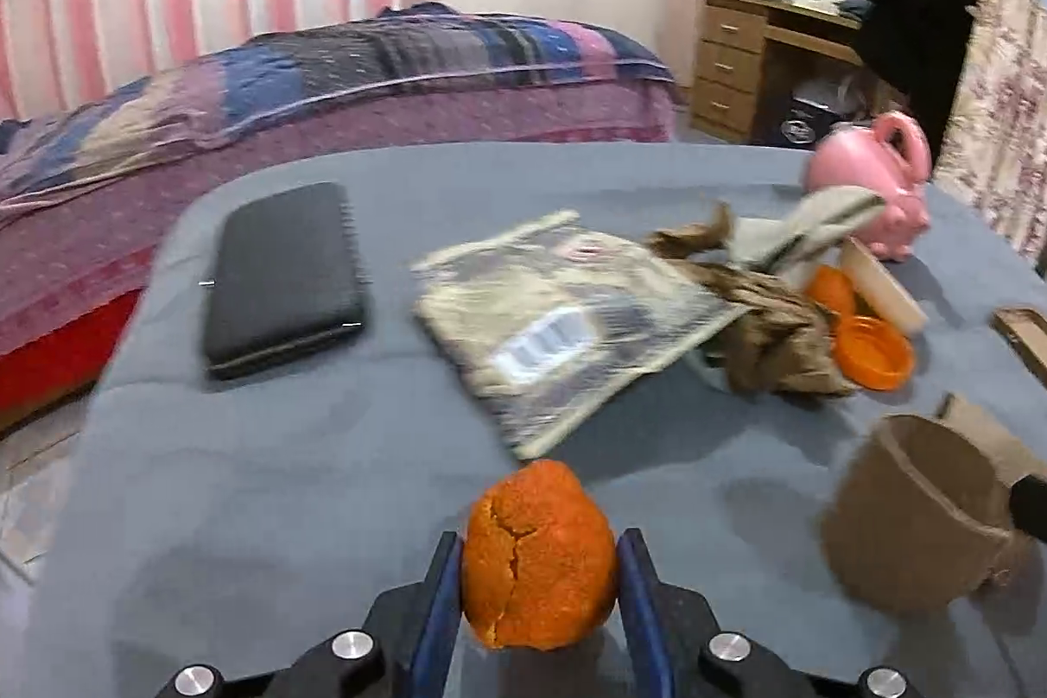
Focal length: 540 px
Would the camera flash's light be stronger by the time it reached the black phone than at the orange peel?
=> no
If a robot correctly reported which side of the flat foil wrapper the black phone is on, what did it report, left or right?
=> left
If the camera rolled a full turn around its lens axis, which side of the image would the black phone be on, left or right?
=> left
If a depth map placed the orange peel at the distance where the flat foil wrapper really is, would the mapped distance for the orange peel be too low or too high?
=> too high
